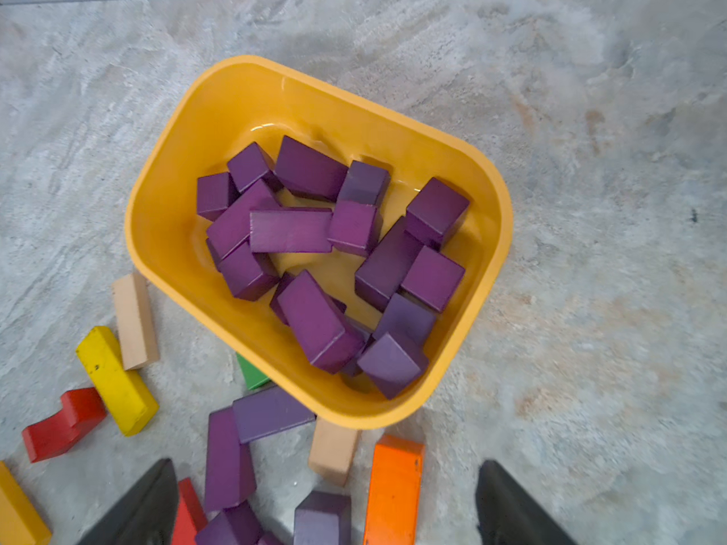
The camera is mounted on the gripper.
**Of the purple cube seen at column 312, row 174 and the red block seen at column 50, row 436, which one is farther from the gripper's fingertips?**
red block

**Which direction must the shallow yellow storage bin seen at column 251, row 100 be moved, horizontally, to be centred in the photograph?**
right

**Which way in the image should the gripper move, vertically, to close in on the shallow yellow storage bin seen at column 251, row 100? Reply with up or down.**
up

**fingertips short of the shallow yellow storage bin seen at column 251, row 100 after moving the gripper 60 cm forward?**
Nope

